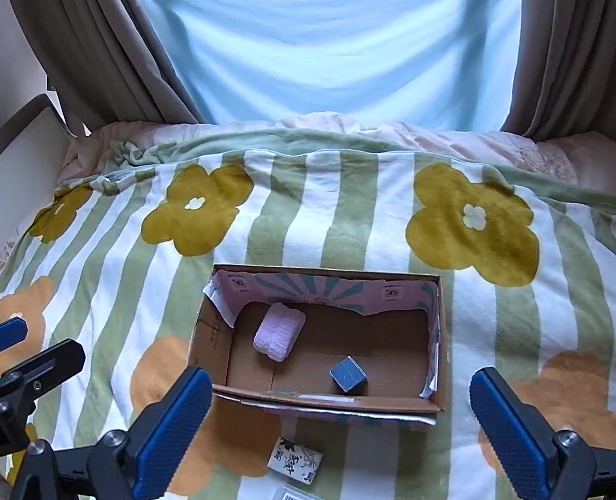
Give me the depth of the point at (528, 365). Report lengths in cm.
roughly 35.2 cm

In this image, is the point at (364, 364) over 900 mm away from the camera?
no

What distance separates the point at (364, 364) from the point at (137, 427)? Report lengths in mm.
roughly 386 mm

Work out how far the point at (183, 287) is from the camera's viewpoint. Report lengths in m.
roughly 0.538 m

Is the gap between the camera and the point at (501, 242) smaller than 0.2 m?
no

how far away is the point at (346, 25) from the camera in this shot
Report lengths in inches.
roughly 28.8 in

